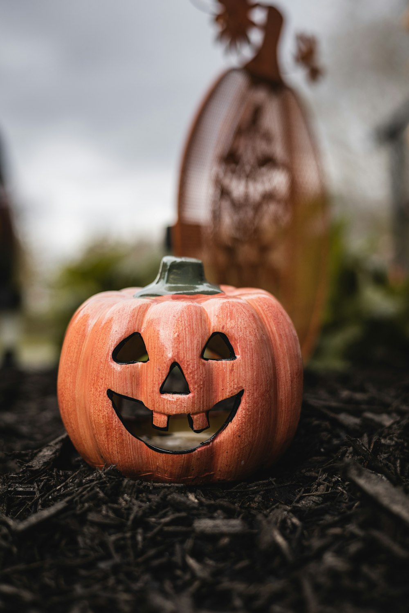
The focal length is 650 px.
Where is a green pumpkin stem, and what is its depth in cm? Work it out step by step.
Location: (179, 279)
Opposite edges: (133, 295), (217, 285)
Size in the image = sqrt((217 - 133)^2 + (295 - 285)^2) = 85 px
Real size: about 5.7 cm
Distance = focal length * real size / size in the image = 650 * 5.7 / 85 = 43.6 cm
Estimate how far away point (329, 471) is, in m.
0.41
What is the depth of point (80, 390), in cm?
41.0
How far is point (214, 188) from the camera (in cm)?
57.7
